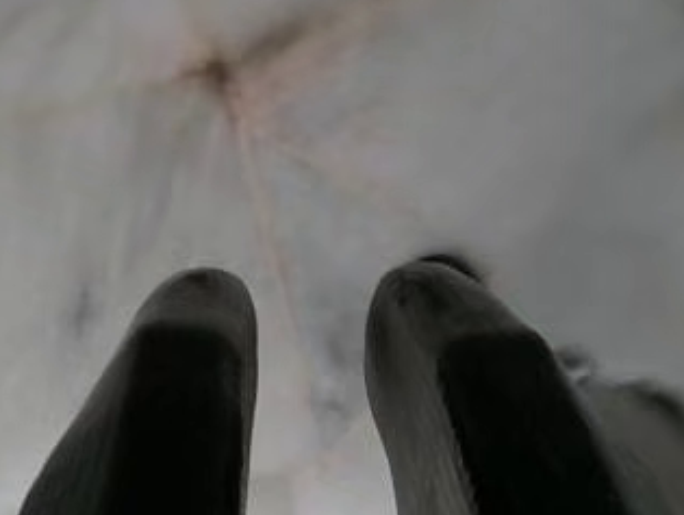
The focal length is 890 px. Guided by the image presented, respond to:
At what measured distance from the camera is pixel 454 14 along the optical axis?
0.682 metres

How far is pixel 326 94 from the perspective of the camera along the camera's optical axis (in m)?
0.687

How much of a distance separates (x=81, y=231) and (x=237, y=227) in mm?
130

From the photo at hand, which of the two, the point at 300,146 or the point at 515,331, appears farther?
the point at 300,146

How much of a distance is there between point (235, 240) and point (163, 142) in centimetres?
9.8

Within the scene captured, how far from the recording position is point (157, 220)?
0.696m

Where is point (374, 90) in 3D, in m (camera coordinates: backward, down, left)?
(-0.686, -0.129, -0.024)

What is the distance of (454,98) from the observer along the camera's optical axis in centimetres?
68.2

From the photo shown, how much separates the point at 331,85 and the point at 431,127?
3.28 inches

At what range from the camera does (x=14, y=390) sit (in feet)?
2.318

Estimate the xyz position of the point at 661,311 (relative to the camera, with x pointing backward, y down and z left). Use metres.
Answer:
(-0.675, 0.039, -0.232)

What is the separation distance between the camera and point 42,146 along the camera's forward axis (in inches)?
27.73

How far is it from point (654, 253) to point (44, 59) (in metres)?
0.503

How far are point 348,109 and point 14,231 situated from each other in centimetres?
29.1

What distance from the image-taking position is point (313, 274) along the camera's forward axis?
0.688 m

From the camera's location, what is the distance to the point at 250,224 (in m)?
0.691

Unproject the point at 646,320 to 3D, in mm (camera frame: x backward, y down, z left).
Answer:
(-675, 46, -222)

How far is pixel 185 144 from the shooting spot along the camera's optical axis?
69.4 centimetres

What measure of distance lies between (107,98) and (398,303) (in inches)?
25.30
